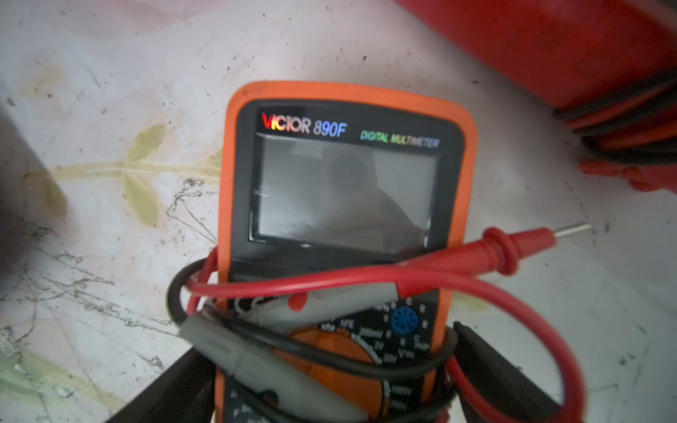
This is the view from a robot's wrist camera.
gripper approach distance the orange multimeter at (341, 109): 13 millimetres
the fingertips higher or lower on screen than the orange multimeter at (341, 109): lower
